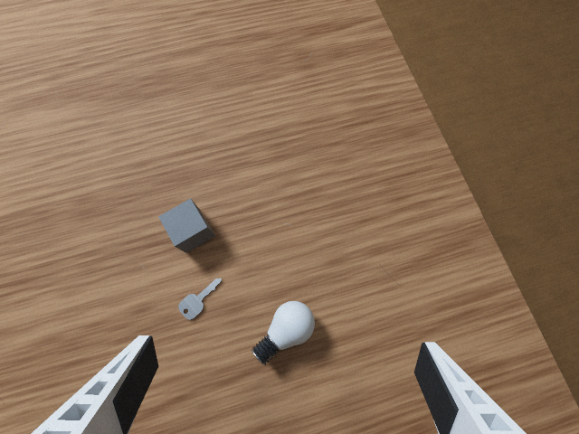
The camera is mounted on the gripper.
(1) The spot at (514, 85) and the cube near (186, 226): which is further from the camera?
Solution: The spot at (514, 85)
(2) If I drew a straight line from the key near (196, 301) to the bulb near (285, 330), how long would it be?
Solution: Roughly 83 millimetres
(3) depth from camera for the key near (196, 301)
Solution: Roughly 255 millimetres
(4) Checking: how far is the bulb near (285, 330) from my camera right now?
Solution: Roughly 223 millimetres
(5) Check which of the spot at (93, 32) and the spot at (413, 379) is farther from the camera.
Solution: The spot at (93, 32)
